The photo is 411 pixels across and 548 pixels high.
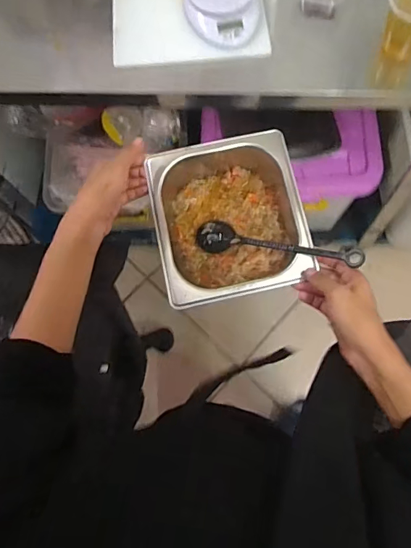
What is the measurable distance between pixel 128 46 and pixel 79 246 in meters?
0.414

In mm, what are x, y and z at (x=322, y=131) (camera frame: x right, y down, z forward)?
(265, -324, 978)

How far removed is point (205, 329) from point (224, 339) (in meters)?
0.063

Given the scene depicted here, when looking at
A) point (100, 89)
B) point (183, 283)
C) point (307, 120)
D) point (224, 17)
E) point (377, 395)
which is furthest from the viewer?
point (100, 89)

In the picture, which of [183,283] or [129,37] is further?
[129,37]

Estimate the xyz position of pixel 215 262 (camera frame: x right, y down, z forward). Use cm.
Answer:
(1.2, -1.6, 54.2)

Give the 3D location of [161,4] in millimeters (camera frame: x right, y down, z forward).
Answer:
(-73, -448, 705)

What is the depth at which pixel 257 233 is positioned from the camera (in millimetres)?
541

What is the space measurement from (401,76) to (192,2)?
367 millimetres

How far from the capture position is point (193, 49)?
676 millimetres

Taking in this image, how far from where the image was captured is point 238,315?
1.392 meters

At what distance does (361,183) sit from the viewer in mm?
992

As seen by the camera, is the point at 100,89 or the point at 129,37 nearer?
the point at 129,37

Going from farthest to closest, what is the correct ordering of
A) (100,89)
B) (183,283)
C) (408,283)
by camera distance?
(408,283) → (100,89) → (183,283)

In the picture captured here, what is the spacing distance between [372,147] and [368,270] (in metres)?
0.523

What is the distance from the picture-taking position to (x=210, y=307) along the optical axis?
54.98 inches

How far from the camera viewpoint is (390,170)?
119.5 centimetres

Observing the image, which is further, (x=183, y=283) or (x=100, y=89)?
(x=100, y=89)

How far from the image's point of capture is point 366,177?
3.227ft

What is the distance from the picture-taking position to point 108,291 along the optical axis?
1169 mm

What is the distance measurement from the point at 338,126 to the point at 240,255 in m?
0.611

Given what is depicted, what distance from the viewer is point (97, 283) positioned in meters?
1.148

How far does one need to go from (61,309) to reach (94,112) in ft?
2.629
